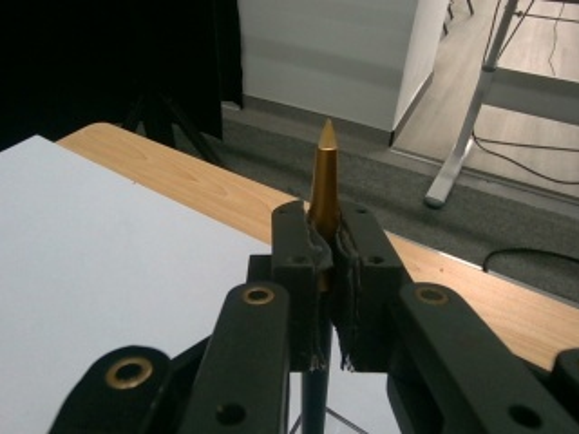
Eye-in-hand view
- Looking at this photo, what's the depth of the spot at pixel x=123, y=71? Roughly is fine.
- About 53 in
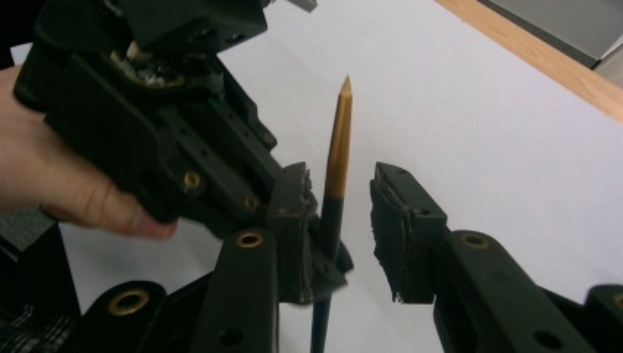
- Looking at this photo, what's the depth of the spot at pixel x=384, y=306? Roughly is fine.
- About 9 in
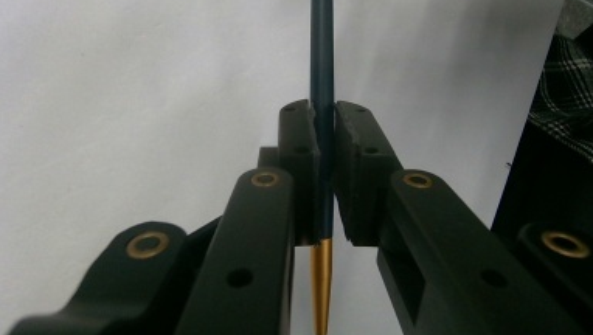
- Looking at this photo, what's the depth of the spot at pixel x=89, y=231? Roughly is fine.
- About 6 in
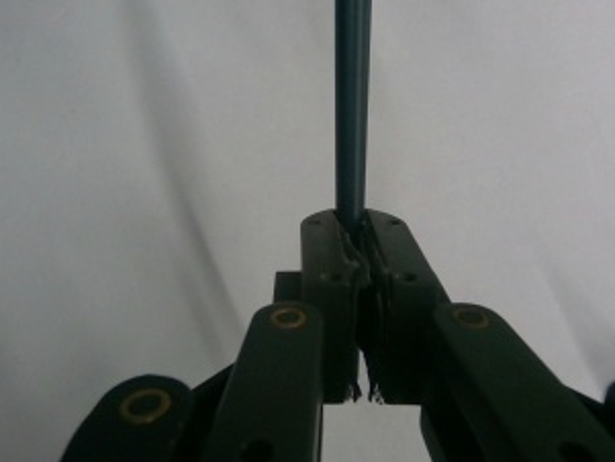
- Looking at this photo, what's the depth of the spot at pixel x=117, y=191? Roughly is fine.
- About 6 in
